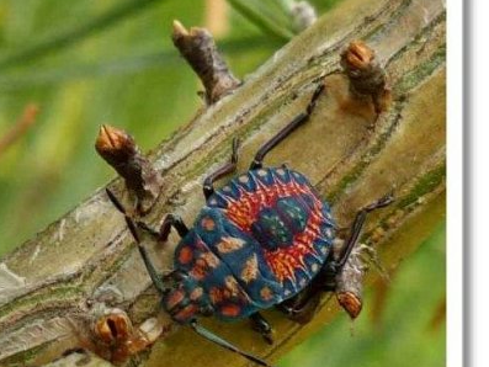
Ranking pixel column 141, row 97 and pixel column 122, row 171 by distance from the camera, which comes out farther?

Pixel column 141, row 97.

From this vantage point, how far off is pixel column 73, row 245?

8.6 cm.

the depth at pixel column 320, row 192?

8.5 cm.

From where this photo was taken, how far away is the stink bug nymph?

8.6 cm.

